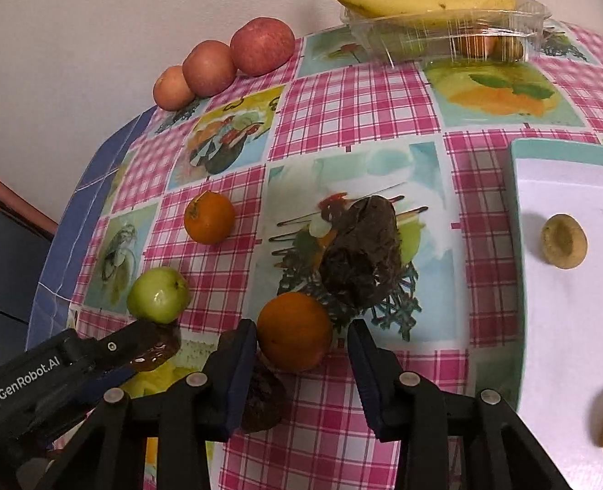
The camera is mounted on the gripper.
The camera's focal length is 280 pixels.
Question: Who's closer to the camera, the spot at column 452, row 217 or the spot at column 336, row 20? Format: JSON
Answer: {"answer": "spot at column 452, row 217"}

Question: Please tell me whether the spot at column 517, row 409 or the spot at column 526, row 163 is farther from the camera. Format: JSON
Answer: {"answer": "spot at column 526, row 163"}

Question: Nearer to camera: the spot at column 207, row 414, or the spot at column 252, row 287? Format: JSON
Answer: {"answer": "spot at column 207, row 414"}

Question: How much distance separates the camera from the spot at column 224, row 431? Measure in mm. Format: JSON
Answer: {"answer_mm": 59}

